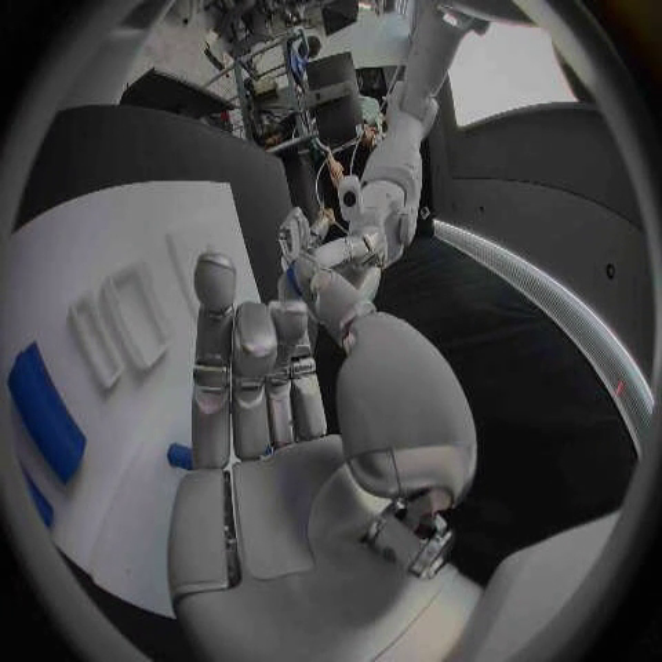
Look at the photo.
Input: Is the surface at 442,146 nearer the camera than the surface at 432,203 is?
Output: yep
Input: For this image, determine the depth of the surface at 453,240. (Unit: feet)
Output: 7.2 feet
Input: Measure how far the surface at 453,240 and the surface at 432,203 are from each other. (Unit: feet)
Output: 2.0 feet
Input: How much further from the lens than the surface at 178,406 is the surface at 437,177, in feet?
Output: 6.0 feet
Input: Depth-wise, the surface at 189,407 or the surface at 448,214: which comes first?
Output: the surface at 189,407
